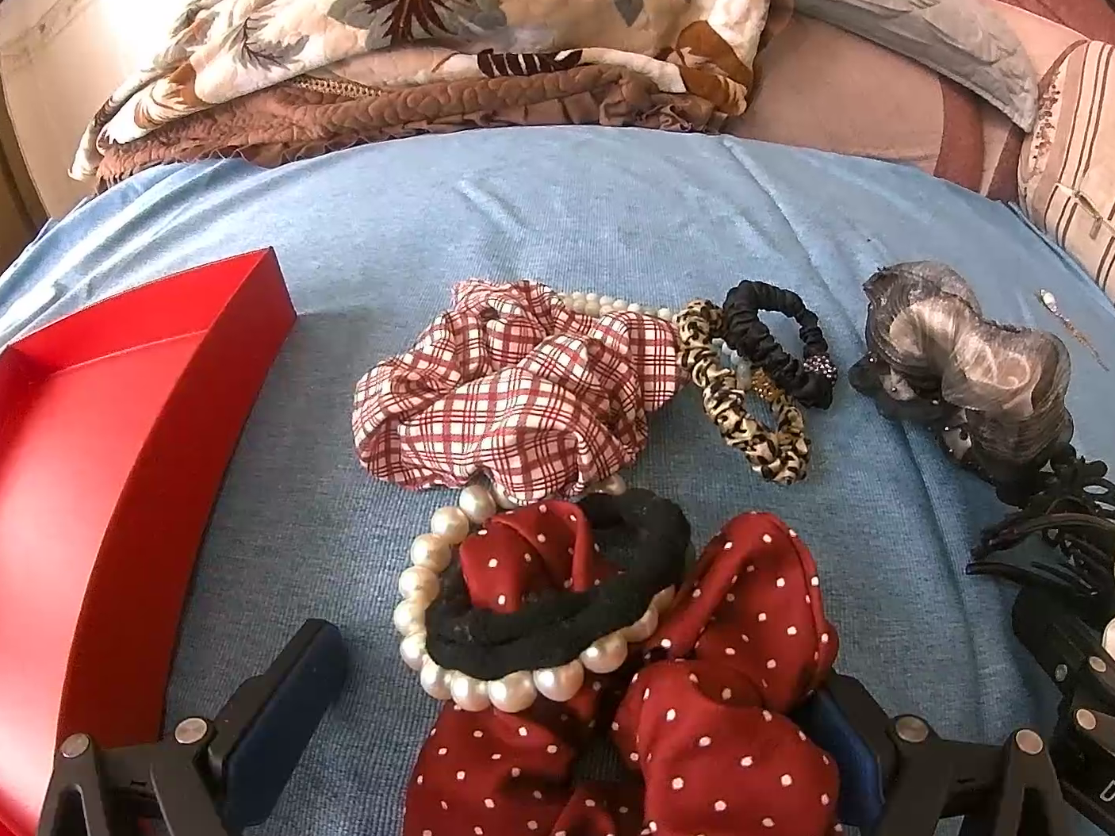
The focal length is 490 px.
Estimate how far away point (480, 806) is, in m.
0.07
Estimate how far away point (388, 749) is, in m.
0.09
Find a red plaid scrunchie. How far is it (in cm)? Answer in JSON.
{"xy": [523, 389], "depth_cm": 11.0}
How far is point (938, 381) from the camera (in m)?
0.12
